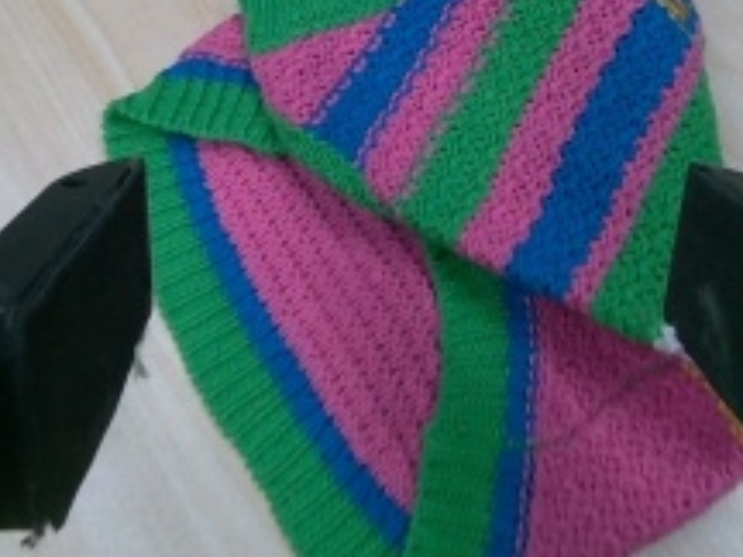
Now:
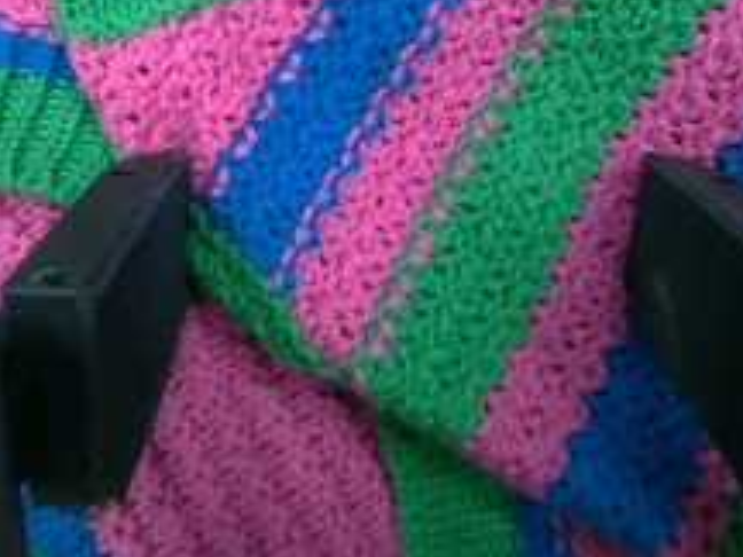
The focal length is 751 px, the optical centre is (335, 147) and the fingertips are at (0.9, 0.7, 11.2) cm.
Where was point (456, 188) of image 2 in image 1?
[448, 119]
